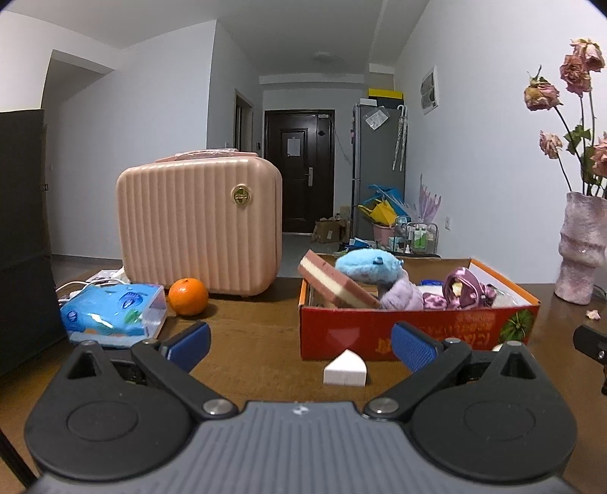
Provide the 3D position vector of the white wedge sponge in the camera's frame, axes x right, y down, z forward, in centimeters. [4.8, 11.8, 27.3]
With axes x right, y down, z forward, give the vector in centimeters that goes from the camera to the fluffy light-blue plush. [8.8, 1.5, 34.1]
